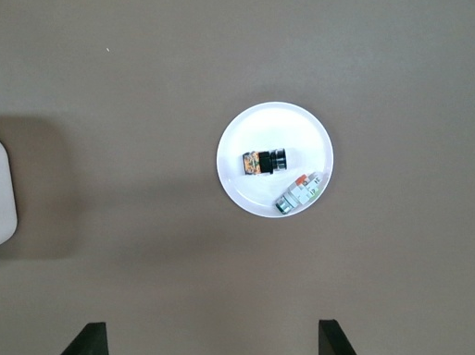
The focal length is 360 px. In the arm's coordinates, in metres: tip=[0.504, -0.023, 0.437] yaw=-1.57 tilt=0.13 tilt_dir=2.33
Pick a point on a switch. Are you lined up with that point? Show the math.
Switch: pixel (266, 163)
Going straight down, the gripper lands at: (252, 179)
Gap right in the picture ≈ 0.022 m
Gap up in the picture ≈ 0.029 m
Picture right, in the arm's axes = (cos(yaw), sin(yaw)) = (cos(-1.57), sin(-1.57)) = (0.001, -1.000)
Picture up, in the arm's axes = (-sin(yaw), cos(yaw)) = (1.000, 0.001)
Move = gap right * picture right + gap up * picture up = 0.022 * (0.001, -1.000) + 0.029 * (1.000, 0.001) = (0.029, -0.022) m
Target = tip + move = (0.504, -0.023) + (0.029, -0.022) = (0.533, -0.045) m
Length of the move = sqrt(0.029^2 + (-0.022)^2) = 0.036 m
Lined up (within 0.02 m)? 0.036 >= 0.02, so no
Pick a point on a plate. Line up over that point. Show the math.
Plate: pixel (252, 127)
Going straight down, the gripper lands at: (252, 179)
Gap right in the picture ≈ 0.000 m
Gap up in the picture ≈ 0.084 m
Picture right, in the arm's axes = (cos(yaw), sin(yaw)) = (cos(-1.57), sin(-1.57)) = (0.001, -1.000)
Picture up, in the arm's axes = (-sin(yaw), cos(yaw)) = (1.000, 0.001)
Move = gap right * picture right + gap up * picture up = 0.000 * (0.001, -1.000) + 0.084 * (1.000, 0.001) = (0.084, 0.000) m
Target = tip + move = (0.504, -0.023) + (0.084, 0.000) = (0.588, -0.023) m
Length of the move = sqrt(0.084^2 + 0.000^2) = 0.084 m
Lined up to begin with (within 0.02 m)? 0.084 >= 0.02, so no
